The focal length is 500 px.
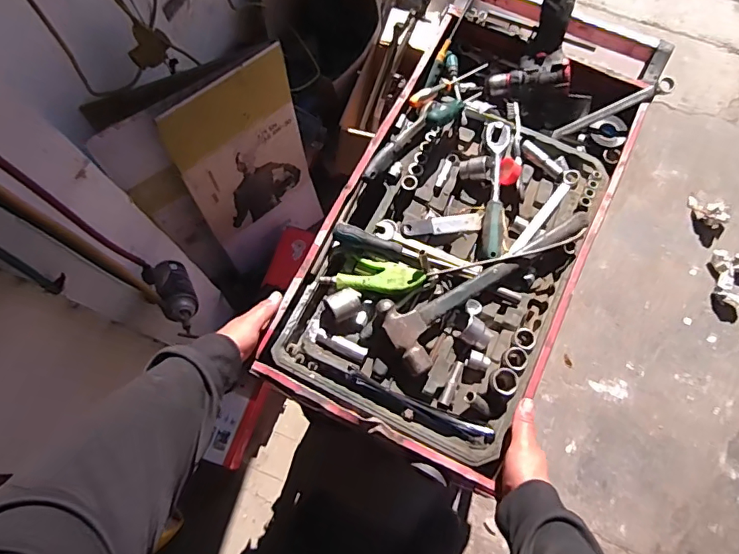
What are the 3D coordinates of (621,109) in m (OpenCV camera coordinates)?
(0.419, -0.279, 0.823)

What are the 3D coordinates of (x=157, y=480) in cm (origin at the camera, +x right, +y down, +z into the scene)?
(-18.0, 17.3, 42.2)

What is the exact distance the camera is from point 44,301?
0.750 meters

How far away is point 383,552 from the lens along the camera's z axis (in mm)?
1318

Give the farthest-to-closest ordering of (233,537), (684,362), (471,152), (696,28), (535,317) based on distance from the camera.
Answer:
(696,28)
(684,362)
(233,537)
(471,152)
(535,317)

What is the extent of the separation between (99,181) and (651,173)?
1680 millimetres

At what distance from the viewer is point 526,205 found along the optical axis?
0.801m

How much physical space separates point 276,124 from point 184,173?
0.867ft

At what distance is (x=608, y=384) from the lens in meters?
1.479

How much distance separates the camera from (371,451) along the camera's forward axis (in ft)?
4.613

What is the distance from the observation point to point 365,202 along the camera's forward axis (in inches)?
30.87

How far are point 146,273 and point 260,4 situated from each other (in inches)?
35.04

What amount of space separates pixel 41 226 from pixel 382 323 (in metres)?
0.457

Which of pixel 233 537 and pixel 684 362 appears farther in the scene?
pixel 684 362

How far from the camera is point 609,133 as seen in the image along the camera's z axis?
2.788ft

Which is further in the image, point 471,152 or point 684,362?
point 684,362

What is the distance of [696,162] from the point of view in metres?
1.694

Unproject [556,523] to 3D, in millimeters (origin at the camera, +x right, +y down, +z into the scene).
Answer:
(196, 260, 522)

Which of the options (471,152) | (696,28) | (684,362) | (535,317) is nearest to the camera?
(535,317)

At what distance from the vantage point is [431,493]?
1.358 m

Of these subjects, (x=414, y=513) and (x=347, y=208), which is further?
(x=414, y=513)

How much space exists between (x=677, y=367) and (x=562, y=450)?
441 mm

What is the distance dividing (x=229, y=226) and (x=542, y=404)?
102.7 centimetres
